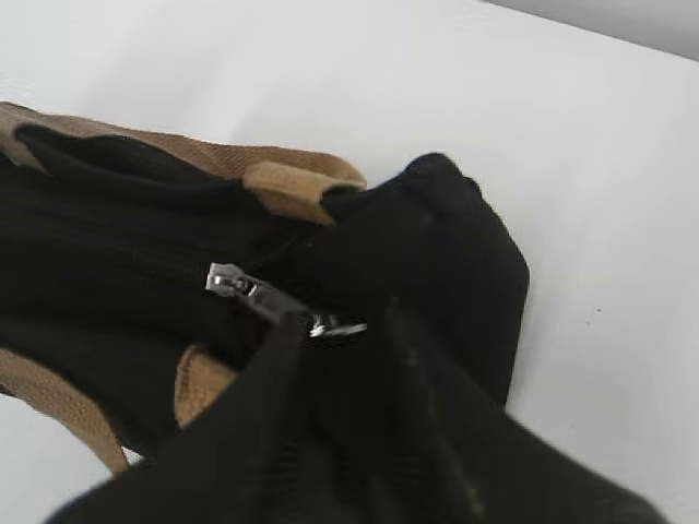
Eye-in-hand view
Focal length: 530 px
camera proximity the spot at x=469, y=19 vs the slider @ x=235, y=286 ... the slider @ x=235, y=286
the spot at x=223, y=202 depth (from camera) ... 15 centimetres
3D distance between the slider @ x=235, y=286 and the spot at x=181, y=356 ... 3 centimetres
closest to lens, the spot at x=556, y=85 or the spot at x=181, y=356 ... the spot at x=181, y=356
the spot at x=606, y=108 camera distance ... 30 centimetres
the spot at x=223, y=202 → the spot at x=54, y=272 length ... 6 centimetres
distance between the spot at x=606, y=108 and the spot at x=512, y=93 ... 5 centimetres
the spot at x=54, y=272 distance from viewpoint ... 16 centimetres
